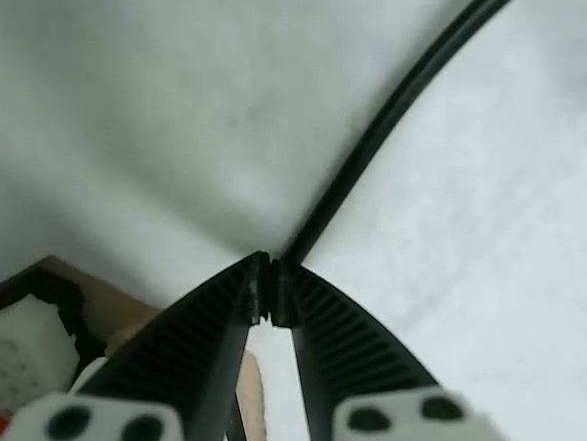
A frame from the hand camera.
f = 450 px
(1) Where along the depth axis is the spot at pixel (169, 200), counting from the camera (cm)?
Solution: 12.2cm
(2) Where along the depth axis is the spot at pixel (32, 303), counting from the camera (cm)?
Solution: 14.8cm
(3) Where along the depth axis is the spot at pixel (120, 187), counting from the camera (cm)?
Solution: 12.3cm
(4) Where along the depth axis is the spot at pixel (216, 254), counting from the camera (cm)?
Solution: 13.0cm
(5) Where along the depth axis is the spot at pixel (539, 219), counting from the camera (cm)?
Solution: 10.8cm
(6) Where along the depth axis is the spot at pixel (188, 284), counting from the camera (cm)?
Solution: 13.9cm
